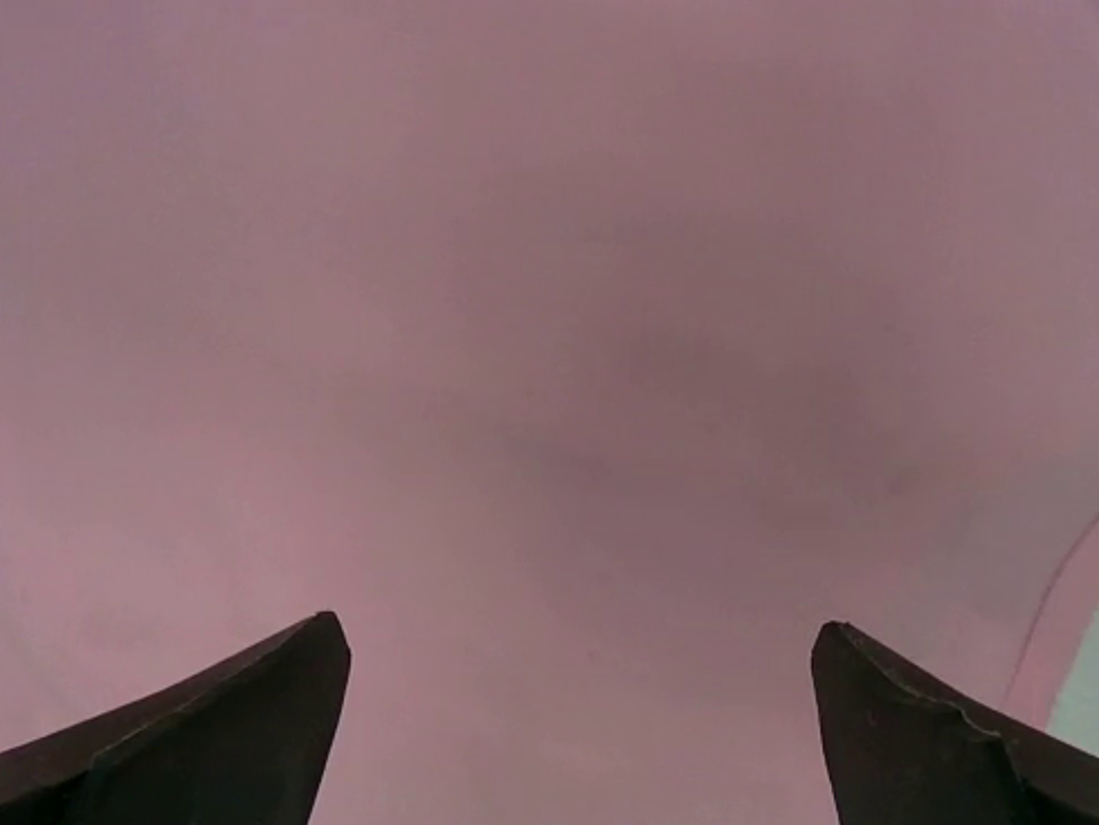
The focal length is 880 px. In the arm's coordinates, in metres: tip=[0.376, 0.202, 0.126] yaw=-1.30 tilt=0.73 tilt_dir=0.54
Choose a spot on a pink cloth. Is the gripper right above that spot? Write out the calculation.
Pink cloth: at (592, 340)
Spot straight below the gripper: (677, 534)
Offset right in the picture ≈ -0.025 m
Offset up in the picture ≈ 0.054 m
Picture right, in the arm's axes = (cos(yaw), sin(yaw)) = (cos(-1.30), sin(-1.30)) = (0.267, -0.964)
Picture up, in the arm's axes = (-sin(yaw), cos(yaw)) = (0.964, 0.267)
Move = offset right · picture right + offset up · picture up = -0.025 · (0.267, -0.964) + 0.054 · (0.964, 0.267) = (0.045, 0.039) m
Target = tip + move = (0.376, 0.202) + (0.045, 0.039) = (0.421, 0.241) m
Distance to move = √(0.045² + 0.039²) = 0.060 m
Lined up (within 0.02 m)? 0.060 ≥ 0.02, so no
